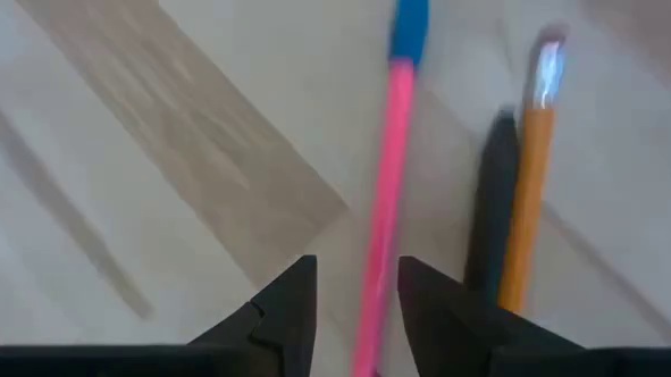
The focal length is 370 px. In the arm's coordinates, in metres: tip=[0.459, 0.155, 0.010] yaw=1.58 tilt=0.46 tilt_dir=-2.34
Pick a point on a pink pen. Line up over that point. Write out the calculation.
Pink pen: at (382, 216)
Spot straight below the gripper: (368, 261)
Offset right in the image ~ 0.004 m
Offset up in the image ~ 0.015 m
Image right, in the arm's axes = (cos(yaw), sin(yaw)) = (cos(1.58), sin(1.58)) = (-0.009, 1.000)
Image up, in the arm's axes = (-sin(yaw), cos(yaw)) = (-1.000, -0.009)
Move = offset right * image right + offset up * image up = 0.004 * (-0.009, 1.000) + 0.015 * (-1.000, -0.009) = (-0.015, 0.004) m
Target = tip + move = (0.459, 0.155) + (-0.015, 0.004) = (0.444, 0.159) m
Length of the move = sqrt((-0.015)**2 + 0.004**2) = 0.016 m
Lined up already (within 0.02 m)? 0.016 < 0.02, so yes
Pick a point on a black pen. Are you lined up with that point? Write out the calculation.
Black pen: at (493, 204)
Spot straight below the gripper: (368, 261)
Offset right in the image ~ 0.038 m
Offset up in the image ~ 0.020 m
Image right, in the arm's axes = (cos(yaw), sin(yaw)) = (cos(1.58), sin(1.58)) = (-0.009, 1.000)
Image up, in the arm's axes = (-sin(yaw), cos(yaw)) = (-1.000, -0.009)
Move = offset right * image right + offset up * image up = 0.038 * (-0.009, 1.000) + 0.020 * (-1.000, -0.009) = (-0.020, 0.038) m
Target = tip + move = (0.459, 0.155) + (-0.020, 0.038) = (0.439, 0.193) m
Length of the move = sqrt((-0.020)**2 + 0.038**2) = 0.043 m
Lined up (within 0.02 m)? 0.043 >= 0.02, so no
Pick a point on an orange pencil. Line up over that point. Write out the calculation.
Orange pencil: at (527, 194)
Spot straight below the gripper: (368, 261)
Offset right in the image ~ 0.047 m
Offset up in the image ~ 0.023 m
Image right, in the arm's axes = (cos(yaw), sin(yaw)) = (cos(1.58), sin(1.58)) = (-0.009, 1.000)
Image up, in the arm's axes = (-sin(yaw), cos(yaw)) = (-1.000, -0.009)
Move = offset right * image right + offset up * image up = 0.047 * (-0.009, 1.000) + 0.023 * (-1.000, -0.009) = (-0.023, 0.047) m
Target = tip + move = (0.459, 0.155) + (-0.023, 0.047) = (0.436, 0.202) m
Length of the move = sqrt((-0.023)**2 + 0.047**2) = 0.052 m
Lined up already (within 0.02 m)? 0.052 >= 0.02, so no
